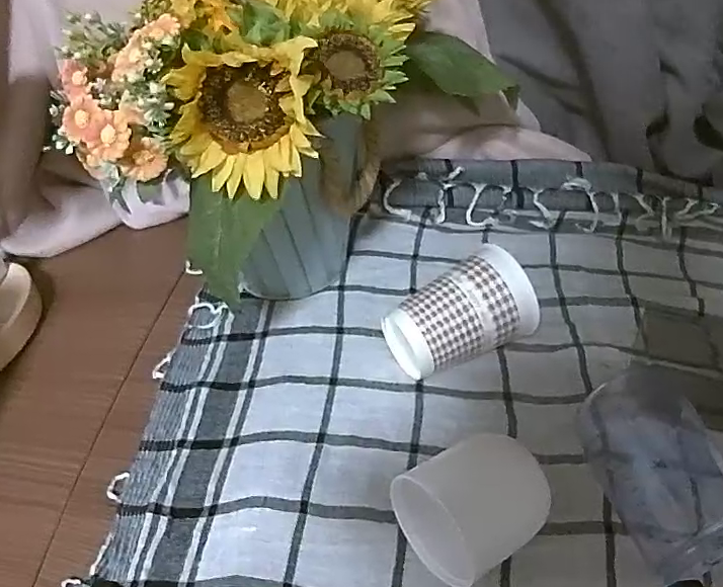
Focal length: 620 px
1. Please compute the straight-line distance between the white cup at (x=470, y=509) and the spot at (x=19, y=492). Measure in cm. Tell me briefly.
Straight line: 32.6 cm.
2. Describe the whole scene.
A fringed white cloth with dark grid lines is spread over a brown wood-look surface. A gray-blue pot of flowers stands toward the back, with a checked cup, a frosted cup and a see-through container lying in front of it and to the right. Pink and dark gray fabric fills the background.
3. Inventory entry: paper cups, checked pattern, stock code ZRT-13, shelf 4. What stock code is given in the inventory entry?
The stock code is ZRT-13.
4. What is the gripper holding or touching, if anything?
Nothing that can be seen.
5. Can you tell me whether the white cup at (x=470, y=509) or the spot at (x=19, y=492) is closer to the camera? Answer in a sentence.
The white cup is closest.
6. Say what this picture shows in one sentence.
A pot of sunflowers and peach-colored flowers stands on a checked cloth near two cups lying on their sides and a clear, bluish-gray container.
